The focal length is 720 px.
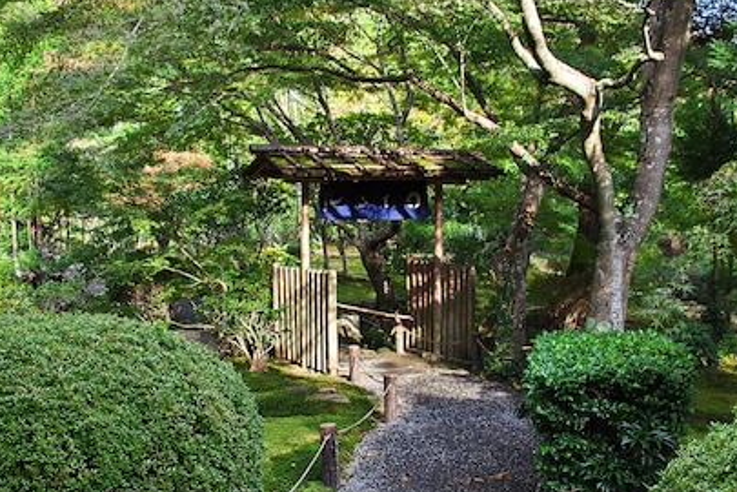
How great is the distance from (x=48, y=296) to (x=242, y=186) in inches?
130

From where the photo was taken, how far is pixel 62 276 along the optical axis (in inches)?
629

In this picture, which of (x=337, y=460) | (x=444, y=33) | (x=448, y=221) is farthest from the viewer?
(x=448, y=221)

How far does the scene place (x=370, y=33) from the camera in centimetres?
1212

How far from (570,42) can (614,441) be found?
8.06 meters

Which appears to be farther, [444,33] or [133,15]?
[444,33]

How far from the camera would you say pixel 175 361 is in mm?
3227

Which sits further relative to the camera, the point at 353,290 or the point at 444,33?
the point at 353,290

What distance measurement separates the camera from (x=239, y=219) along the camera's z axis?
1143 centimetres

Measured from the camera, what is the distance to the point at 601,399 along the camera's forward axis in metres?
5.10

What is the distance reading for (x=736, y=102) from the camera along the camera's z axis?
9.91 meters

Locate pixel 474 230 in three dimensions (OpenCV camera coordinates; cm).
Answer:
(238, -35, 1645)

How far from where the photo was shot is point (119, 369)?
2989 millimetres

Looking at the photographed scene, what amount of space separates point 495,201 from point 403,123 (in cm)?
211

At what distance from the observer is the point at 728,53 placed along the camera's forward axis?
312 inches

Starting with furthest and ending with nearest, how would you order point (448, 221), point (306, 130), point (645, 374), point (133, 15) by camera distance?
point (448, 221), point (306, 130), point (133, 15), point (645, 374)

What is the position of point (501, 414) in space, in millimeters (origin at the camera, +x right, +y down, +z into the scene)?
(1497, 1904, 8189)

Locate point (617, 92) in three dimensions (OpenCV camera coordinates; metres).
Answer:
(3.47, -2.14, 10.20)

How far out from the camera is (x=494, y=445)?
7.22 meters

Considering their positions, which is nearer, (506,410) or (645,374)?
(645,374)

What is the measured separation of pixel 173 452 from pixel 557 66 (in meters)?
7.04

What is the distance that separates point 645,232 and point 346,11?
512 cm

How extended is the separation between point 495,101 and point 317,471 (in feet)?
27.0
